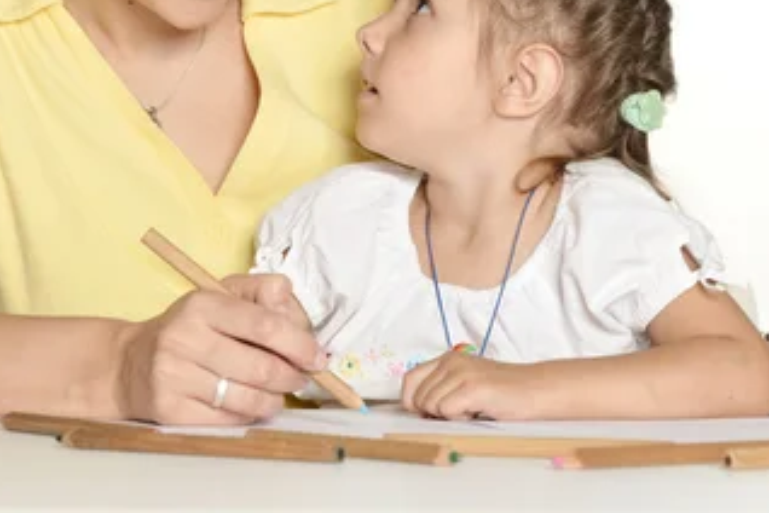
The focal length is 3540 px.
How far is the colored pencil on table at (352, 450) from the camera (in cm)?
165.4
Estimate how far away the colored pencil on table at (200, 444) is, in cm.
168.6
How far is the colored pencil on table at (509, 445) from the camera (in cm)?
170.1
